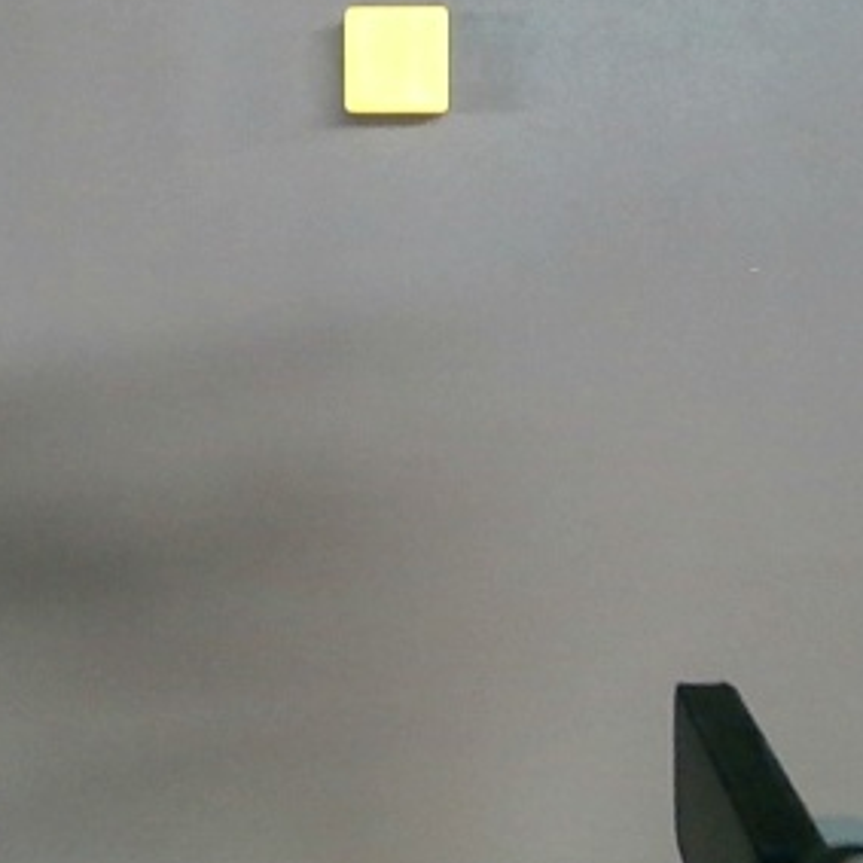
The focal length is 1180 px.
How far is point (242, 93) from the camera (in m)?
0.609
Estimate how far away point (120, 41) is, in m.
0.606
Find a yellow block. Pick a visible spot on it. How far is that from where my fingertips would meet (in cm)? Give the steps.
Where the fingertips would meet: pixel (329, 708), depth ≈ 16.4 cm
Yellow block: pixel (394, 44), depth ≈ 57.4 cm
Ahead = object depth - fingertip depth = 57.4 - 16.4 = 41.0 cm
Right of the fingertips ≈ 0.5 cm
Down from the fingertips ≈ -17.4 cm
Straight-line distance = sqrt(ahead^2 + right^2 + down^2) = sqrt(41.0^2 + 0.5^2 + (-17.4)^2) = 44.5 cm
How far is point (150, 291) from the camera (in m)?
0.622
